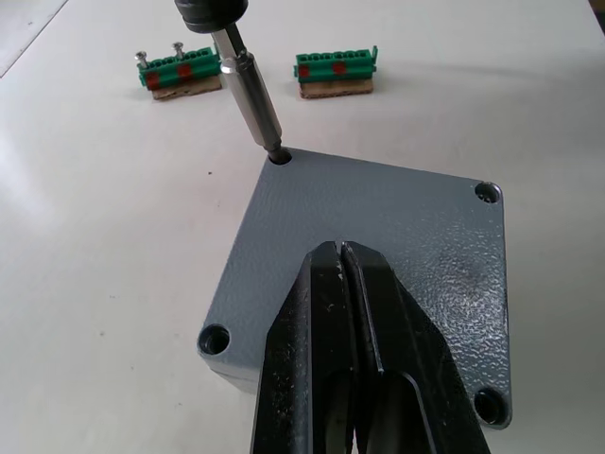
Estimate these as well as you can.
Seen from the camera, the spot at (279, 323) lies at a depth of 7.2 cm.
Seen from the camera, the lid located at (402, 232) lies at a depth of 10.9 cm.
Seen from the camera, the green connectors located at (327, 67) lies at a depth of 22.1 cm.
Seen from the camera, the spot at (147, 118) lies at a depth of 22.3 cm.
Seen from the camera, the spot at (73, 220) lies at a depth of 18.6 cm.
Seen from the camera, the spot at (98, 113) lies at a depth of 22.6 cm.
